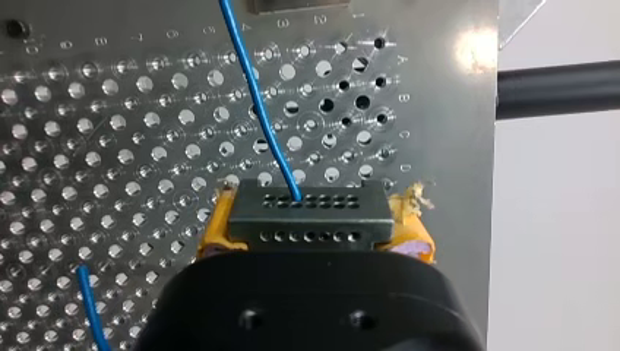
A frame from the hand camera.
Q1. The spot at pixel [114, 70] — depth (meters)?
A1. 0.244 m.

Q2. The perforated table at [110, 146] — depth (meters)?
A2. 0.256 m.

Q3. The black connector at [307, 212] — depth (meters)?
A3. 0.123 m.

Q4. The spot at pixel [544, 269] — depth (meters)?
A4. 0.338 m.

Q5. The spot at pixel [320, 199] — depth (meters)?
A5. 0.130 m.

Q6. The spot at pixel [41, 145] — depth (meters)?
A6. 0.260 m.

